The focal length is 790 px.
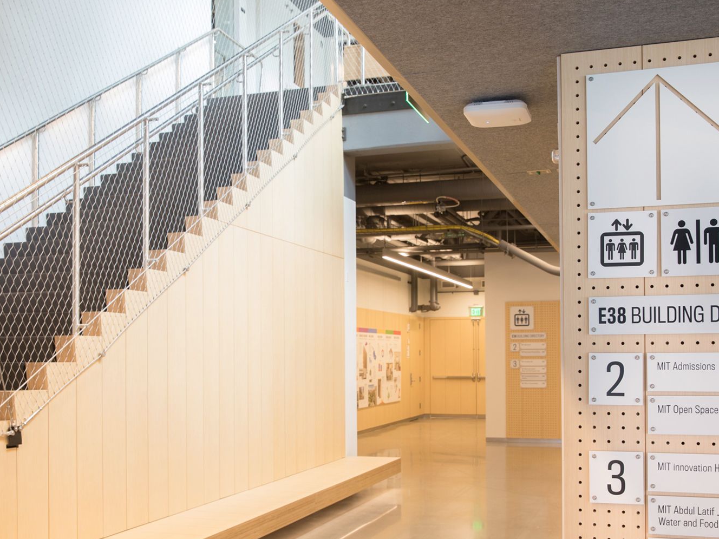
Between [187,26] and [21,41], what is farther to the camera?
[187,26]

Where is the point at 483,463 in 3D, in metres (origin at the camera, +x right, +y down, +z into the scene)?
(1.64, 2.57, 10.46)

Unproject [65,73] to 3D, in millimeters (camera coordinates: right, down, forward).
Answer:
(-2532, -1684, 6681)

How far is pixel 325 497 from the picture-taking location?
6.68m

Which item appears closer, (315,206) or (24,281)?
(24,281)

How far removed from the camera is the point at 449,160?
10451 mm

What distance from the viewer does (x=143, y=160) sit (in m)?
5.13

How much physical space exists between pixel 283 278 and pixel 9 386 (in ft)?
10.5

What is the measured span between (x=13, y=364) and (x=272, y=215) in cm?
308

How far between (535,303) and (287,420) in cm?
657

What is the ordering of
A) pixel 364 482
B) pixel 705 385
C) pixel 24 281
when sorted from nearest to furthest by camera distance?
pixel 705 385, pixel 24 281, pixel 364 482

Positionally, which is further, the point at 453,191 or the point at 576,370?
the point at 453,191

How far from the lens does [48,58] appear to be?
6.43 metres

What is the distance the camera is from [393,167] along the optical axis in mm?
10859

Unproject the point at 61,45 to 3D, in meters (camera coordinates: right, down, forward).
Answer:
(-2.53, -1.91, 6.61)

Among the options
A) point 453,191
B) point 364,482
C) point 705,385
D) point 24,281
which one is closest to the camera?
point 705,385

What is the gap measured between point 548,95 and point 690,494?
69.8 inches

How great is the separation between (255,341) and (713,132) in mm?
4642

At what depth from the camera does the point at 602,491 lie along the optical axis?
8.95 feet

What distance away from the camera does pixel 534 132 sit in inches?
162

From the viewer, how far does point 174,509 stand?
536cm

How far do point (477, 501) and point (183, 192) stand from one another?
4.14 meters

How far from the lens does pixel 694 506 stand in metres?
2.64
